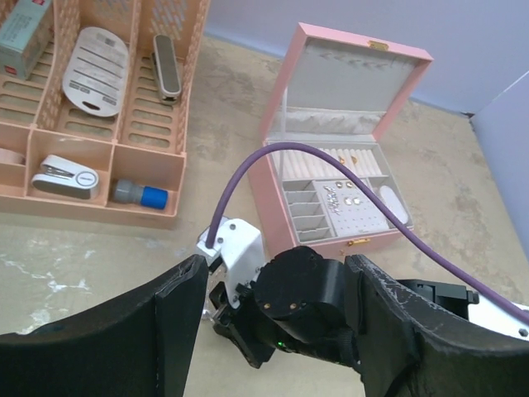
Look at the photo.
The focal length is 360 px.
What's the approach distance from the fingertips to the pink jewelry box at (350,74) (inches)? The fingertips would come level with the pink jewelry box at (350,74) after a forward move of 15.7 in.
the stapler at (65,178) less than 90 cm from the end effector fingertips Yes
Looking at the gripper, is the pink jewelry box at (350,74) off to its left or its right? Measured against the claw, the pink jewelry box at (350,74) lies right.
